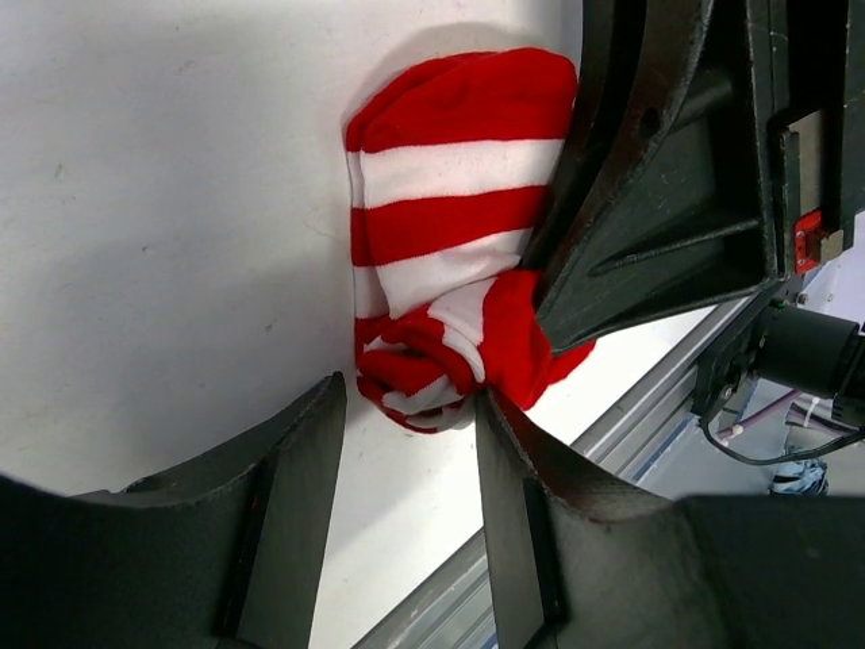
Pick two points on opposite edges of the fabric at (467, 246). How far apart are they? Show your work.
Actual span ≈ 9.1 cm
Edges: (457, 55), (475, 390)
Apparent span = √((475 − 457)² + (390 − 55)²) = 335 px
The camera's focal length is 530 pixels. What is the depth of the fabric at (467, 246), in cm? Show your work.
Distance = focal length × actual span ÷ apparent span = 530 × 9.1 ÷ 335 = 14.4 cm
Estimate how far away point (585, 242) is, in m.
0.155
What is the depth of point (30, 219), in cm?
9.4
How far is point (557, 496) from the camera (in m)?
0.070
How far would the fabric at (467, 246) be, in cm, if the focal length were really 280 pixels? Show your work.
Distance = focal length × actual span ÷ apparent span = 280 × 9.1 ÷ 335 = 7.6 cm
